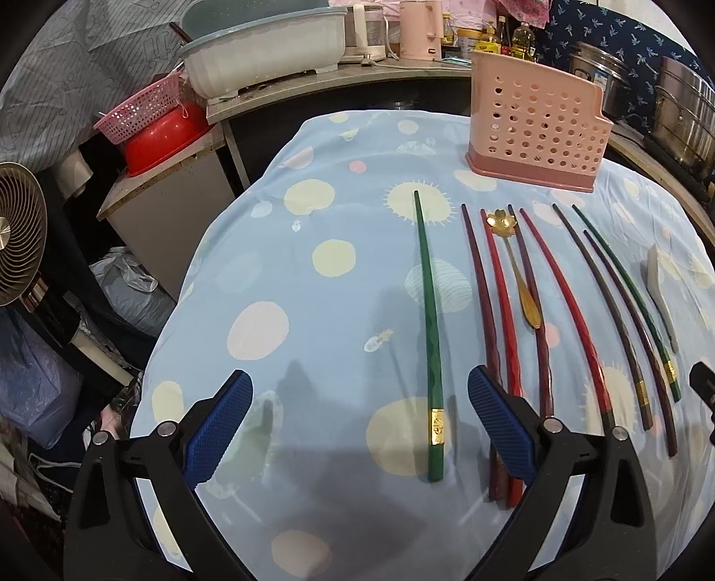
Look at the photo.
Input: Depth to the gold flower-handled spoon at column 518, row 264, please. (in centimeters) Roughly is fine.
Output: 19cm
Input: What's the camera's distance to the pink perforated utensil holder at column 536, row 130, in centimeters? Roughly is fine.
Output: 22cm
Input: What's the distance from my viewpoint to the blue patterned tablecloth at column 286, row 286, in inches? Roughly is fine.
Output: 8in
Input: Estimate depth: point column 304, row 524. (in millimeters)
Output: 102mm
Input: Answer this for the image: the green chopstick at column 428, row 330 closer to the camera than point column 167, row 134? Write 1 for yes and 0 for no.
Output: 1
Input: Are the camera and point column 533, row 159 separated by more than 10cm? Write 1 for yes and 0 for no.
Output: 1
